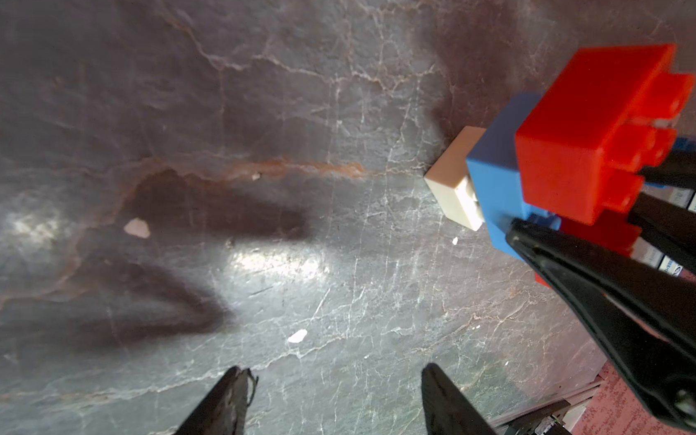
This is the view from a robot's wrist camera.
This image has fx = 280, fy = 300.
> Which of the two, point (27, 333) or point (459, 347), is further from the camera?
point (459, 347)
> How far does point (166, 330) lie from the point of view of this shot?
9.6cm
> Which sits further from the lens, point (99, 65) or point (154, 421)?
point (154, 421)
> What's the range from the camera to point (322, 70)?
9.4cm
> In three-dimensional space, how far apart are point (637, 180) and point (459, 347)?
17.6cm
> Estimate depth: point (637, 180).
7.7cm
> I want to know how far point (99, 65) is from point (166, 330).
7.9cm
